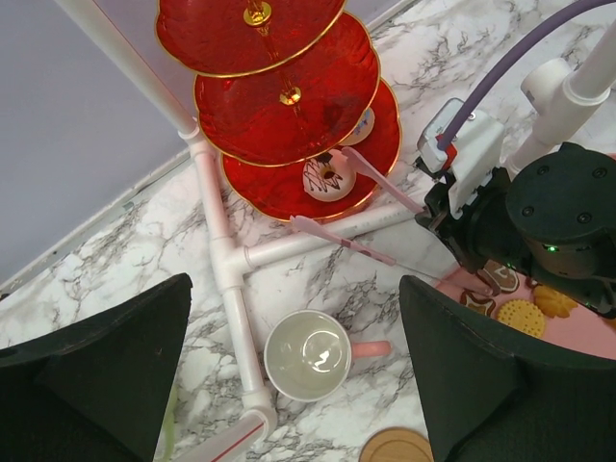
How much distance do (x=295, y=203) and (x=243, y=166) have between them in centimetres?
9.4

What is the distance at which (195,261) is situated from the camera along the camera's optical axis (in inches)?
19.92

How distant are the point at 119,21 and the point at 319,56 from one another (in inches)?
8.03

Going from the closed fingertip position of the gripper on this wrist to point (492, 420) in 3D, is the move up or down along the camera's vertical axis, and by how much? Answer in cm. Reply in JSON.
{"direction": "down", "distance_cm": 1.8}

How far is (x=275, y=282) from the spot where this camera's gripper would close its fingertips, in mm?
333

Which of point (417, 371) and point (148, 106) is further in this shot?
point (148, 106)

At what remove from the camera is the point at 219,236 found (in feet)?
1.566

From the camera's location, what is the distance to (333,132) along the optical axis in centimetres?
36.5

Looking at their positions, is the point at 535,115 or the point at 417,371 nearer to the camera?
the point at 417,371

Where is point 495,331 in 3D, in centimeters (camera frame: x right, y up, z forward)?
(4.4, -2.3, 8.9)

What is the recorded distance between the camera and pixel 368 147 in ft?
1.621

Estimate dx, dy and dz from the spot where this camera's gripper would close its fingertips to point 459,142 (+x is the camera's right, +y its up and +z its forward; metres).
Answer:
(0.111, 0.084, 0.114)

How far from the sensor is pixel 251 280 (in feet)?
1.588

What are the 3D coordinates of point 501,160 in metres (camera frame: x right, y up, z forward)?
(0.237, 0.094, 0.466)

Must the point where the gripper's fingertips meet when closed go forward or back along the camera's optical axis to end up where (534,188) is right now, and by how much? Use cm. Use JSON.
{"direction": "forward", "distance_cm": 6.6}

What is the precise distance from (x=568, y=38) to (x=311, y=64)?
0.357 meters

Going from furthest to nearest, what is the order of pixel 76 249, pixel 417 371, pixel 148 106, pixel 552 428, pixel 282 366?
pixel 76 249
pixel 148 106
pixel 282 366
pixel 417 371
pixel 552 428

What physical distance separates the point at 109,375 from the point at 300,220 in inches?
14.43

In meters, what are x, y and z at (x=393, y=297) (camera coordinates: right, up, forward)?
(0.097, -0.074, 0.446)

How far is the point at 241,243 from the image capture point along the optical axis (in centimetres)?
50.1

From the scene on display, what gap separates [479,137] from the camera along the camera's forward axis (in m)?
0.264

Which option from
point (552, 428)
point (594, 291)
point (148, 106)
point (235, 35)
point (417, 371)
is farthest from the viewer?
point (148, 106)

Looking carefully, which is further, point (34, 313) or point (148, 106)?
point (34, 313)

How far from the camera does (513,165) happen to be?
1.347 ft

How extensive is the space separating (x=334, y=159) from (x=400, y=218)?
0.109 metres

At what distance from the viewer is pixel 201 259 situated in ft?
1.656

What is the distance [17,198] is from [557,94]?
1.951 feet
